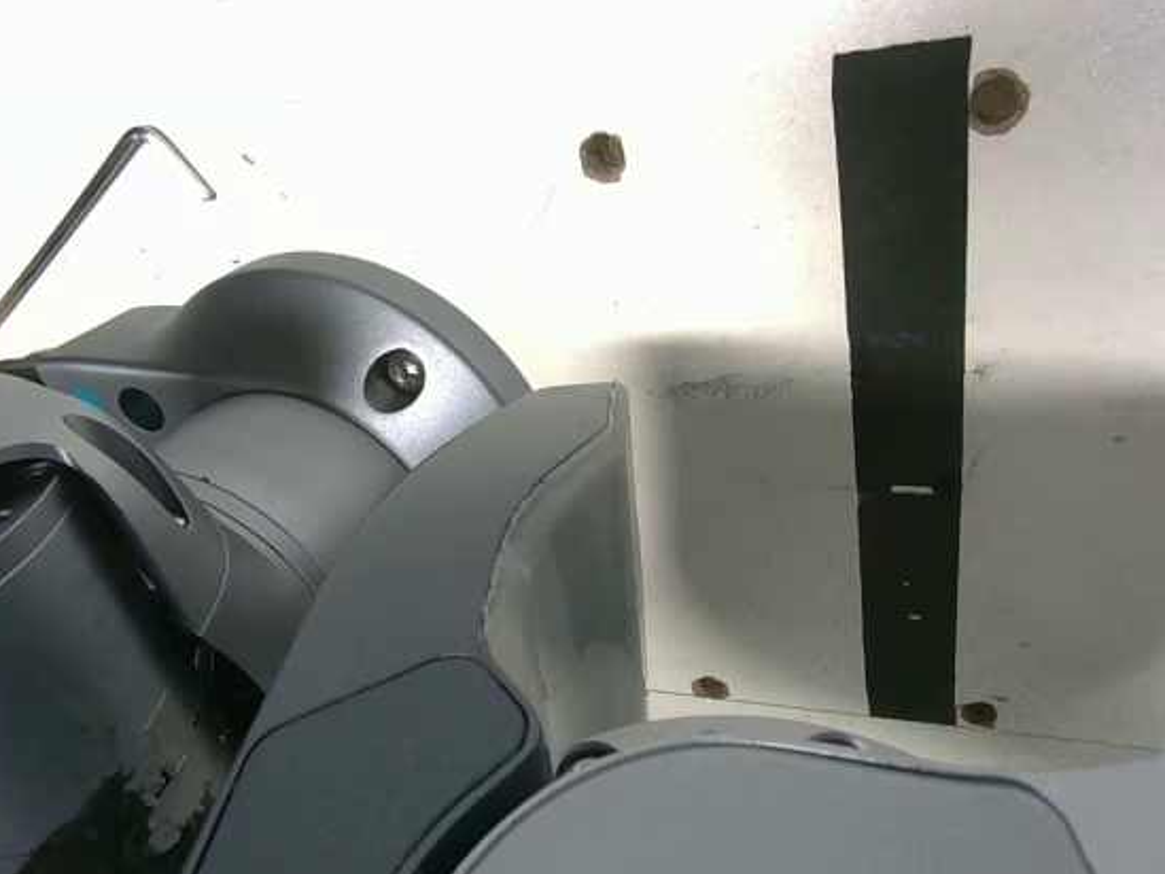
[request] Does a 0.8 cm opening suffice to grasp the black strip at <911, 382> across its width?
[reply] no
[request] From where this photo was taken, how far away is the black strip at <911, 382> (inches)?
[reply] 6.0 in
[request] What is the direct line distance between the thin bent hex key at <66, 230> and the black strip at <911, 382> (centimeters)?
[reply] 19.4 cm
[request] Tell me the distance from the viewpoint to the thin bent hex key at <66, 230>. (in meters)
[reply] 0.195 m
